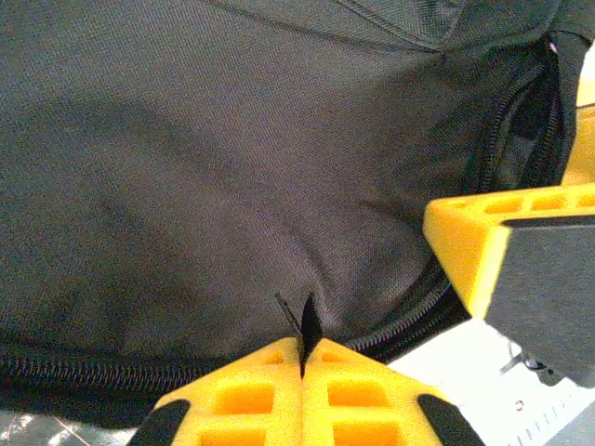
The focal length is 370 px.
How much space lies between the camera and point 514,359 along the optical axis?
0.31 meters

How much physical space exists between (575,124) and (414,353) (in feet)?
0.64

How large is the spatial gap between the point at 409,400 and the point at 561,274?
61 mm

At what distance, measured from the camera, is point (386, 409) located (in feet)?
0.20

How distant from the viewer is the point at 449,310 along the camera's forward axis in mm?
172

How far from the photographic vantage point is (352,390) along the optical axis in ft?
0.24

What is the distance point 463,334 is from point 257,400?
0.879ft

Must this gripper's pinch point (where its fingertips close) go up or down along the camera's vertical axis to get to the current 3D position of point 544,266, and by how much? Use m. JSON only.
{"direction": "up", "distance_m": 0.023}

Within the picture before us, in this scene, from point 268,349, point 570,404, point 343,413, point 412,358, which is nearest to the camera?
point 343,413

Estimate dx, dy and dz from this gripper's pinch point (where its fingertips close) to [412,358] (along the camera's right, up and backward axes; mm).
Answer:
(87, -72, -189)

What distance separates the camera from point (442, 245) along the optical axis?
12.3 cm

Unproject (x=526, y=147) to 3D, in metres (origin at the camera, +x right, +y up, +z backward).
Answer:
(0.115, 0.037, -0.182)

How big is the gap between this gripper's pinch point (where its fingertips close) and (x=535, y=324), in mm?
67

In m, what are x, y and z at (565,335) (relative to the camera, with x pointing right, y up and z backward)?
(0.074, -0.032, -0.101)

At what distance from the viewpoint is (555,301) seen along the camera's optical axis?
9.8 centimetres

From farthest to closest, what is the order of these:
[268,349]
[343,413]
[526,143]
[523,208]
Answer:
1. [526,143]
2. [523,208]
3. [268,349]
4. [343,413]

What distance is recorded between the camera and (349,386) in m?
0.07

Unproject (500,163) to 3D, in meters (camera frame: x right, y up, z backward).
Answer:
(0.102, 0.029, -0.184)

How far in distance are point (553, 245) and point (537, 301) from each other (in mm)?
18

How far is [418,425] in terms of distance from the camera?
5.6 centimetres

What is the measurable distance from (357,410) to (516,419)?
34.0 centimetres

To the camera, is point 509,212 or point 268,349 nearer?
point 268,349

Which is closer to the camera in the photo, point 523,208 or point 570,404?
point 523,208

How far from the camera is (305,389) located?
67 mm

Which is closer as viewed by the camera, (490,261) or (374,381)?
(374,381)

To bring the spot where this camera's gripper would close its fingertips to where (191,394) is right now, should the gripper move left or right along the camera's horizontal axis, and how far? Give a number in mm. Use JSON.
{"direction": "left", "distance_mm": 21}
